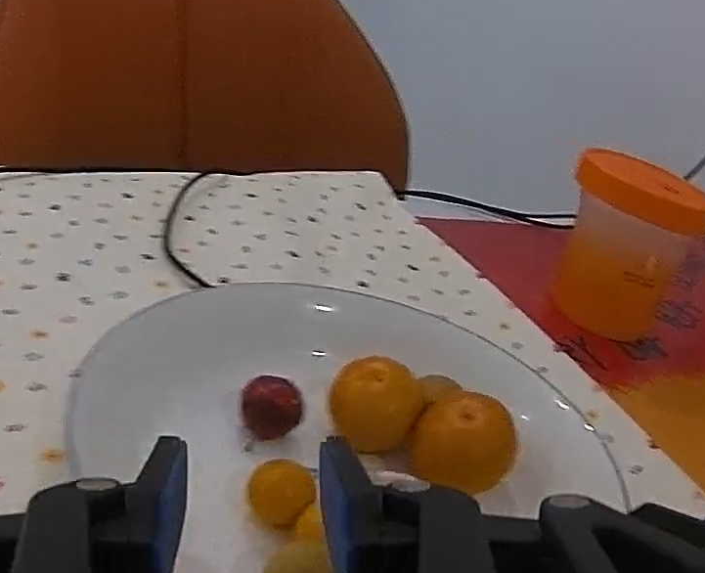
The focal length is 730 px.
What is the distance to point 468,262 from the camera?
0.532 meters

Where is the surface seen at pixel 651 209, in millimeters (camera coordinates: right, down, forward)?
(189, -47, 429)

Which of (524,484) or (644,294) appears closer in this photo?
(524,484)

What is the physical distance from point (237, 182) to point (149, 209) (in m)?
0.091

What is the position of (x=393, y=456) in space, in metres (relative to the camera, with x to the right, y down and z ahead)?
(0.018, 0.070, 0.295)

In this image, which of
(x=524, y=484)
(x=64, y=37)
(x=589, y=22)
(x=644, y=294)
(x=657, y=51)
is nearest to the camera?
(x=524, y=484)

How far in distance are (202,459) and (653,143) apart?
89.3 centimetres

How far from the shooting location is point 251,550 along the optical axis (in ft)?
0.778

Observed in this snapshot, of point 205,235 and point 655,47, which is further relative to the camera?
point 655,47

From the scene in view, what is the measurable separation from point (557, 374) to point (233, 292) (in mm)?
195

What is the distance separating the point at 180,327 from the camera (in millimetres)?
294

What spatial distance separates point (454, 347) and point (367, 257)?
15.9 centimetres

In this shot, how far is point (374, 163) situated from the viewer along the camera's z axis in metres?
0.777

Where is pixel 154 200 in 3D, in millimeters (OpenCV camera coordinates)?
(-134, -58, 478)

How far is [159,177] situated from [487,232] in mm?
267

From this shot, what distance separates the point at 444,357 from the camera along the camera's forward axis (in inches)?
13.16

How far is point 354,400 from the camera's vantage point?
28.8 cm

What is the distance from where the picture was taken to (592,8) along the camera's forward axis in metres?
1.030

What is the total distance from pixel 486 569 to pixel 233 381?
23.2 centimetres

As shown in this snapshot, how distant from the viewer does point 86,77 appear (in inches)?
22.89

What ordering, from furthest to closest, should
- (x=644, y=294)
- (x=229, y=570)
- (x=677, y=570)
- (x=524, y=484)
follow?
(x=644, y=294)
(x=524, y=484)
(x=229, y=570)
(x=677, y=570)

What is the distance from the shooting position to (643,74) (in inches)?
37.88

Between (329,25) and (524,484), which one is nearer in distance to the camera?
(524,484)
